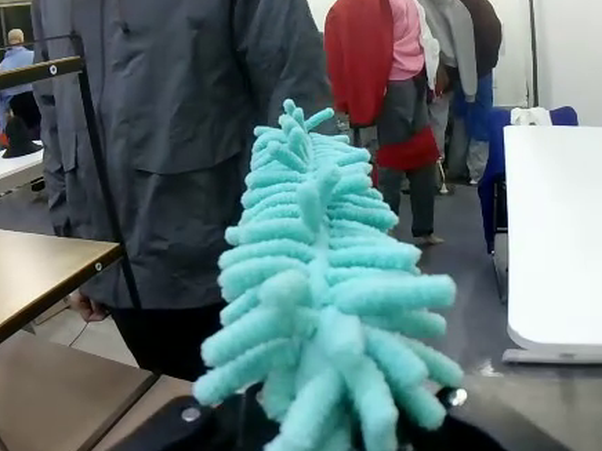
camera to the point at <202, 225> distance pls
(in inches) 25.8 in
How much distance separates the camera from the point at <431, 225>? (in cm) 235.6 cm
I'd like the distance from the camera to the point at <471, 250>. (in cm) 238.9 cm
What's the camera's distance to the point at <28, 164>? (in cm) 177.6 cm
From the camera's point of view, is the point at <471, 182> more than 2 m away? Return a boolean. True
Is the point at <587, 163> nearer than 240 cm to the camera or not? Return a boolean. True
